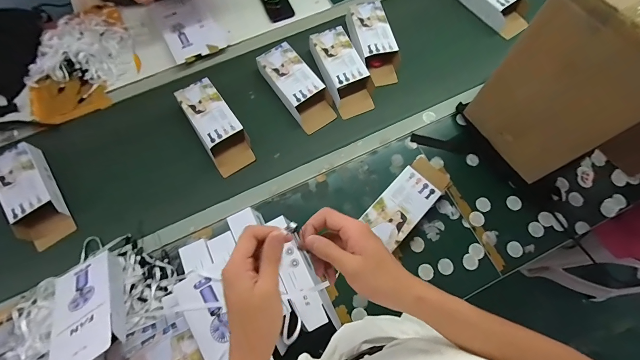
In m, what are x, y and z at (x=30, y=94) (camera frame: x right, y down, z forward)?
(-0.784, -0.231, 0.826)

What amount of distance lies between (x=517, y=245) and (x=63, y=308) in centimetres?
90.3

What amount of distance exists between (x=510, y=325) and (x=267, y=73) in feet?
2.385

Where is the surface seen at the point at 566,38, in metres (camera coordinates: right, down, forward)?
(0.375, -0.215, 0.464)

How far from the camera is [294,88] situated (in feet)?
2.552

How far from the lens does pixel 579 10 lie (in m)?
0.426

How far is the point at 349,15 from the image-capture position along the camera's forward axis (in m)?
0.852

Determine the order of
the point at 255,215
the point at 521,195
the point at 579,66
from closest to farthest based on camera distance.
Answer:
the point at 579,66, the point at 255,215, the point at 521,195

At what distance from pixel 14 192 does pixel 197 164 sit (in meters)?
0.433

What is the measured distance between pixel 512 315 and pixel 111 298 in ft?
5.010

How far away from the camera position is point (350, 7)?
2.764 ft

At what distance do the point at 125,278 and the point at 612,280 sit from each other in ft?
5.128

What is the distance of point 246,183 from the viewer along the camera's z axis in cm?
97.1

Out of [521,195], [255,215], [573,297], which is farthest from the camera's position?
[573,297]

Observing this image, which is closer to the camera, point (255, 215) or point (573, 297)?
point (255, 215)

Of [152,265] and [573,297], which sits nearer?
[152,265]

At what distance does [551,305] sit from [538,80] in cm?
123.4

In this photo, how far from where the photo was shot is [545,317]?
132.5cm

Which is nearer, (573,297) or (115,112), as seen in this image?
(115,112)

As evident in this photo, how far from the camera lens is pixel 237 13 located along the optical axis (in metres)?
0.911

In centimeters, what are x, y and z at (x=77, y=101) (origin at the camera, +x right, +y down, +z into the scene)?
(-66.2, -21.4, 83.1)

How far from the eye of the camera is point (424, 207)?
2.217 ft

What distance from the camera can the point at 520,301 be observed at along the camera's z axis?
1358 millimetres
